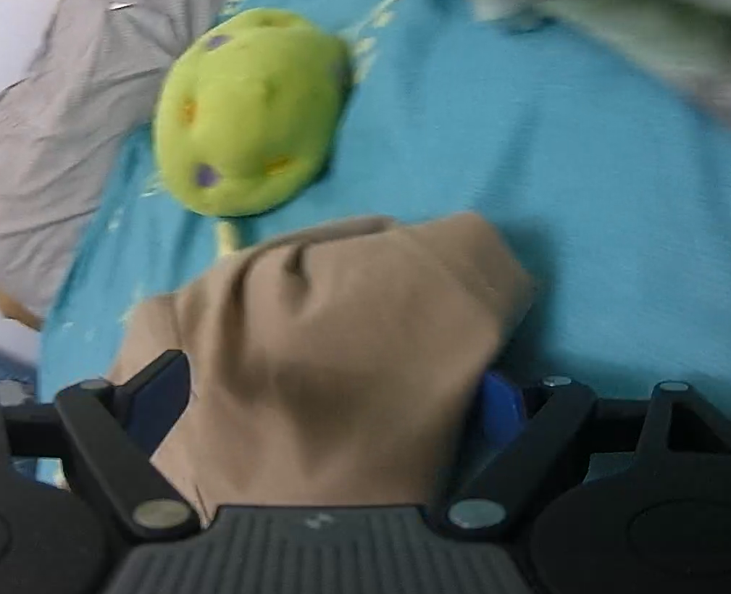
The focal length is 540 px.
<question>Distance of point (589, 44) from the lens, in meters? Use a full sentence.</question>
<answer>From the viewpoint of this photo, point (589, 44) is 0.151m away.</answer>
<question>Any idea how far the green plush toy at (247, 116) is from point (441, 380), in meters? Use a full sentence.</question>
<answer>The vector from the green plush toy at (247, 116) to point (441, 380) has a length of 0.202m.</answer>
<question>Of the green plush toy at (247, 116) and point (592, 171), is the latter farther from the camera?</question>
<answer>Nope.</answer>
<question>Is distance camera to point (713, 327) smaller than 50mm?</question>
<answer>Nope.</answer>
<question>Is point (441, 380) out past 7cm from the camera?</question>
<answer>Yep.</answer>
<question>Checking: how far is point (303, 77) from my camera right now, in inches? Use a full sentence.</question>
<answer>The depth of point (303, 77) is 10.6in.</answer>
